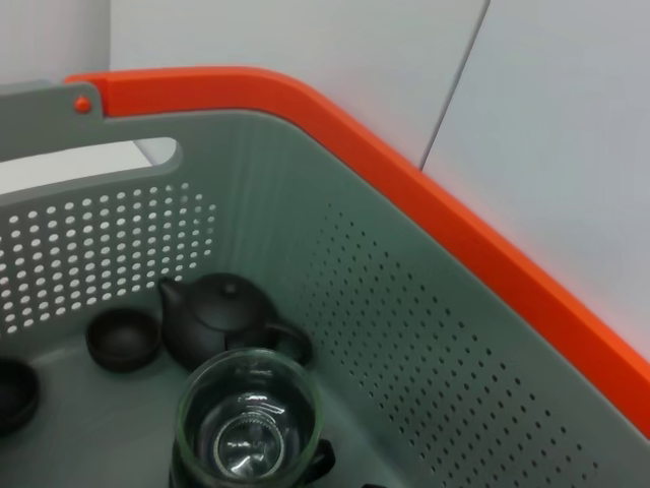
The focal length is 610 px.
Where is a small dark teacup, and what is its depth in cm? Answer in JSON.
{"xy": [124, 338], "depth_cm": 43.7}
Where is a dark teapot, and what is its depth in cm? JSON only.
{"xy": [226, 317], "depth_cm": 42.5}
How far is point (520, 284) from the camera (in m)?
0.306
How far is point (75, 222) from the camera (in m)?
0.379
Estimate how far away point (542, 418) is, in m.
0.317
